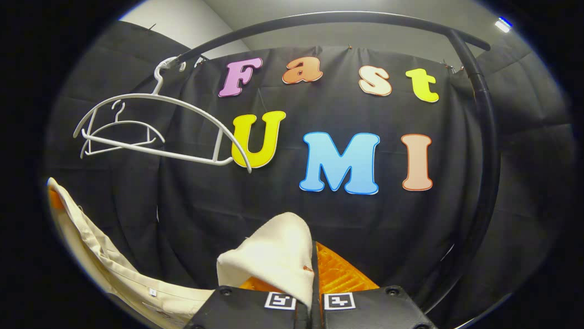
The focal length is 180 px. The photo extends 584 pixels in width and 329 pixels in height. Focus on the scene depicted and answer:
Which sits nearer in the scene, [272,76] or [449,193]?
[449,193]

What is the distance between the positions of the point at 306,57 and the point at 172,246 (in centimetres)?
159.2

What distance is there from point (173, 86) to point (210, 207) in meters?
0.925

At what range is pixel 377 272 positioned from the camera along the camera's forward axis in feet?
2.132

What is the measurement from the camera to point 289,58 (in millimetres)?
886

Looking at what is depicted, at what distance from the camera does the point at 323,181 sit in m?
0.750

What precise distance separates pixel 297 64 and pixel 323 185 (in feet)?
2.529

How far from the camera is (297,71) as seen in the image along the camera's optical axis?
2.814ft

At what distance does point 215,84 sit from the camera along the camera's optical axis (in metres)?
0.964

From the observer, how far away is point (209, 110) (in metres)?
0.940

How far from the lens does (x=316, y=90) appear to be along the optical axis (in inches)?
32.12

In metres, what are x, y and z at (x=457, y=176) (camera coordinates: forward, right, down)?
(0.567, 0.791, 0.063)

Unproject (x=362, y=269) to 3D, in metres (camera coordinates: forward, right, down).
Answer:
(0.666, 0.328, 0.579)

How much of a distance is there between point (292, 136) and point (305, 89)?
29.7 centimetres

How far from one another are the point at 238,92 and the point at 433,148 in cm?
108.8

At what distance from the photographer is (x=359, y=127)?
0.742 m

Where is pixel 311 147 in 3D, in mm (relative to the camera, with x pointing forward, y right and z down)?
(780, 84, -87)

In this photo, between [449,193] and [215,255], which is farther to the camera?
[215,255]

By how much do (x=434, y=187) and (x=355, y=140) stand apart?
46.5cm

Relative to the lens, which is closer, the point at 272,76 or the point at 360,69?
the point at 360,69

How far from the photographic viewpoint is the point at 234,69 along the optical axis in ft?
3.134
